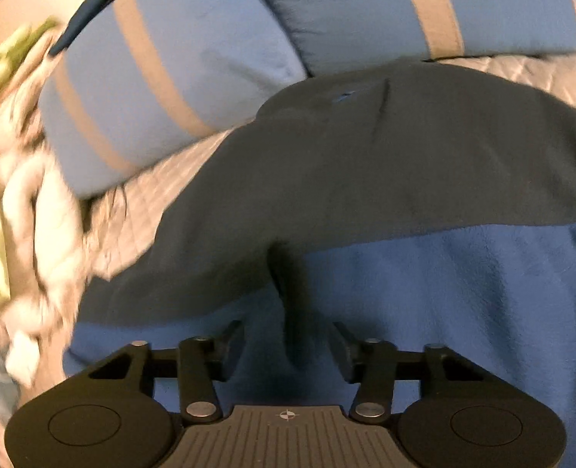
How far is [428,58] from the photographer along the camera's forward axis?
25.6 centimetres

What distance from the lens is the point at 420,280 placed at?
5.58 inches

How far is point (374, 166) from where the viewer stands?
0.577 feet

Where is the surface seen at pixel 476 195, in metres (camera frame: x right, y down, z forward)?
(0.106, -0.024, 0.134)

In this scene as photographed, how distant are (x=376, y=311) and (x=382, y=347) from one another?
7.3 cm

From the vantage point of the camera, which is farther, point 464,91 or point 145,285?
point 145,285

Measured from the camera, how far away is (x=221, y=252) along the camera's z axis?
219 millimetres

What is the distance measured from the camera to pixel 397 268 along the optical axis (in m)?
0.147

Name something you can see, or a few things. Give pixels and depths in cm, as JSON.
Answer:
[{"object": "blue fleece", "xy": [462, 297], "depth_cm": 13.0}, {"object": "grey panel", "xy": [385, 163], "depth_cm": 17.1}]

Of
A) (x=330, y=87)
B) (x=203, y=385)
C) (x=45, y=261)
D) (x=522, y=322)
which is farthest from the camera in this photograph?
(x=45, y=261)

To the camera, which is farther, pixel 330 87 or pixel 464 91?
pixel 330 87

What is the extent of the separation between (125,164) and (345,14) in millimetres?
453

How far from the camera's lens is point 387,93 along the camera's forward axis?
0.192 m

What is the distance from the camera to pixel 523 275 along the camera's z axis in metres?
0.112

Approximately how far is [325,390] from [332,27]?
35.1 cm

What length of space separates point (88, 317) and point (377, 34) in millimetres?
478

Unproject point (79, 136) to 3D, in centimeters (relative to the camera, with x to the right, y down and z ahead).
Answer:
(-40.2, -20.0, 42.4)

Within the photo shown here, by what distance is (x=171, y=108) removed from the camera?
0.379m
